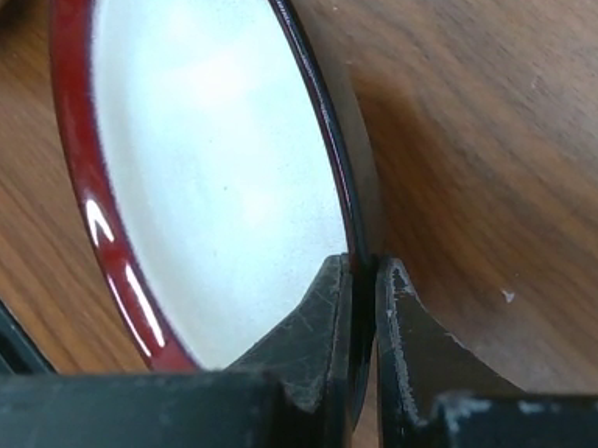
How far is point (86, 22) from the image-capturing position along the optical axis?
0.786 ft

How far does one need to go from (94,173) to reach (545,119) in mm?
189

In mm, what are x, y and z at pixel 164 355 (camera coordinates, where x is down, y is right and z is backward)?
(53, -54, -260)

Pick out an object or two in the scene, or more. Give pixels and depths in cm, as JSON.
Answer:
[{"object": "brown-rimmed plate", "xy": [212, 126], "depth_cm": 19.7}]

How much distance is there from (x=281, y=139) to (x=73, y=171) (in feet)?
0.471

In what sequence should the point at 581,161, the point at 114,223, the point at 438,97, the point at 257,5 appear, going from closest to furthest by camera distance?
1. the point at 257,5
2. the point at 581,161
3. the point at 438,97
4. the point at 114,223

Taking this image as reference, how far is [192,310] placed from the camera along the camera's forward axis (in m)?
0.242

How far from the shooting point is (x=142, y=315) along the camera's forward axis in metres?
0.266

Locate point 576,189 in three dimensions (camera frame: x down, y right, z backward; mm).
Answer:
(-13, 106, -224)

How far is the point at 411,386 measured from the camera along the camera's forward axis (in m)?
0.073

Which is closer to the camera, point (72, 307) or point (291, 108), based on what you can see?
point (291, 108)

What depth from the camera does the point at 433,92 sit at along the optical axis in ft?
0.804

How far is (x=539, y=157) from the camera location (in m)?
0.229

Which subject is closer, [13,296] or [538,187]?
[538,187]

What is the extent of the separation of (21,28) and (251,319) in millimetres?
234

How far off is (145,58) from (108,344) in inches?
6.90

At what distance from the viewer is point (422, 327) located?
9.7 centimetres

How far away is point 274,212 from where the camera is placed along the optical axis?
0.181 metres
